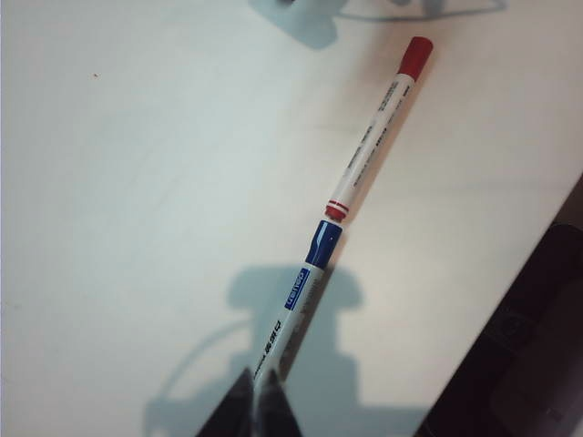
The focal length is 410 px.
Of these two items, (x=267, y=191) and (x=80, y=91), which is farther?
(x=80, y=91)

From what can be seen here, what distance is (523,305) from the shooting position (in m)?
0.848

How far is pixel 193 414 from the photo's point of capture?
27.6cm

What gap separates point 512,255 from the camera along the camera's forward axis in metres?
0.268

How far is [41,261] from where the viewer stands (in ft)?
1.035

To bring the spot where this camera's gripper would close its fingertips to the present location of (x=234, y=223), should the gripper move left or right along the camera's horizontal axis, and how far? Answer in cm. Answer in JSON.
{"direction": "left", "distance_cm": 3.8}

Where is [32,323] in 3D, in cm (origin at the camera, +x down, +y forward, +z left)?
(7.7, 30.6, 19.7)

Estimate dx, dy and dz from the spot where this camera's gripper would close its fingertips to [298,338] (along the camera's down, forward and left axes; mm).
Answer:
(41, 181, -9)

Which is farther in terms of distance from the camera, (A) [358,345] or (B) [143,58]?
(B) [143,58]

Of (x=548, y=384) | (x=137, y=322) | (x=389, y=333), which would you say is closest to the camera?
(x=389, y=333)

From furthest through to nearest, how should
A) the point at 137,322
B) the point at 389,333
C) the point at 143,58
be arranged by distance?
the point at 143,58 → the point at 137,322 → the point at 389,333

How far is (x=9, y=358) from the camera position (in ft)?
0.995

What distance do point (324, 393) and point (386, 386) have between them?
0.040m

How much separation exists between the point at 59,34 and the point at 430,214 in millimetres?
344

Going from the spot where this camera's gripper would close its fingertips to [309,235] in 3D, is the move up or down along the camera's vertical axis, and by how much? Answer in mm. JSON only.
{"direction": "up", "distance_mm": 27}

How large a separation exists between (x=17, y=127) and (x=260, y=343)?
270 mm

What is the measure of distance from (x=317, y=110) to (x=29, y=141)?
237 mm

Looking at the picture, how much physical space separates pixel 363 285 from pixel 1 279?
27.4cm

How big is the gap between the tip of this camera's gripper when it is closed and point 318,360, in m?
0.186

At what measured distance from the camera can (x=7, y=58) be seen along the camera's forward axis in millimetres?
361

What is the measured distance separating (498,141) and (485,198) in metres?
0.041

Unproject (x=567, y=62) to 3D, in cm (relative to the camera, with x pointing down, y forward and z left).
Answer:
(-11.0, 28.9, -18.8)

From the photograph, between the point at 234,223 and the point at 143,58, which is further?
the point at 143,58

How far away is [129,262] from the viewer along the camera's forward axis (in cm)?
30.5

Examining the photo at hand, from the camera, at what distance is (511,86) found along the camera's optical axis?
11.49 inches

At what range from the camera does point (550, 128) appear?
28.2cm

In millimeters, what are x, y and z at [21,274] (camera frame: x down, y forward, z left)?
(42, 316, 211)
